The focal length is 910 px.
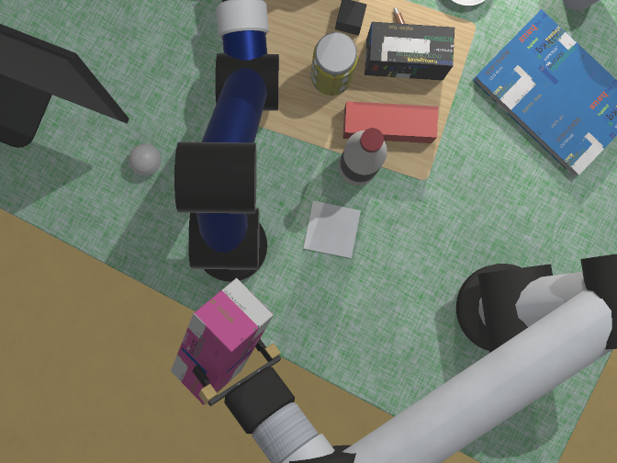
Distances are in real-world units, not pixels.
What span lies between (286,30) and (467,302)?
0.508 metres

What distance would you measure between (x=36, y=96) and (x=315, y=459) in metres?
0.707

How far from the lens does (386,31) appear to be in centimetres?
134.3

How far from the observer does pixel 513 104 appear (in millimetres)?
1403

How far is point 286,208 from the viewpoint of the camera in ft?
4.606

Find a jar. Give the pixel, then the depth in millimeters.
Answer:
(333, 63), 1288 millimeters

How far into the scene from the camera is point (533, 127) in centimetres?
140.1

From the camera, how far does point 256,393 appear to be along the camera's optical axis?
46.62 inches

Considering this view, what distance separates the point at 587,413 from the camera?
223.4 cm

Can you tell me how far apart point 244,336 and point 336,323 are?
28.9cm

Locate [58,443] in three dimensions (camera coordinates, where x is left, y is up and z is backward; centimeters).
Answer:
(60.7, -51.4, -219.2)

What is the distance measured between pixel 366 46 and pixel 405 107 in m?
0.123

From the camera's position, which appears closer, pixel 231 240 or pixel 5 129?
pixel 231 240

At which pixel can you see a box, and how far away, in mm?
(409,50), 1342 mm

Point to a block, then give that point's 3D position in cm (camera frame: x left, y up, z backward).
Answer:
(351, 16), at (-6.6, 32.9, -139.1)

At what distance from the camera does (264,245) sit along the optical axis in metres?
1.364

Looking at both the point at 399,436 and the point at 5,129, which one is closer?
the point at 399,436

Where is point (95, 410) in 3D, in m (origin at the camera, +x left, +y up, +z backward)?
(0.518, -0.435, -2.201)

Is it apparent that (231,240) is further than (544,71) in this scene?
No

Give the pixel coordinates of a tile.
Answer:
[331,229]

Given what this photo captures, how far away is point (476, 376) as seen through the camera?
3.661ft
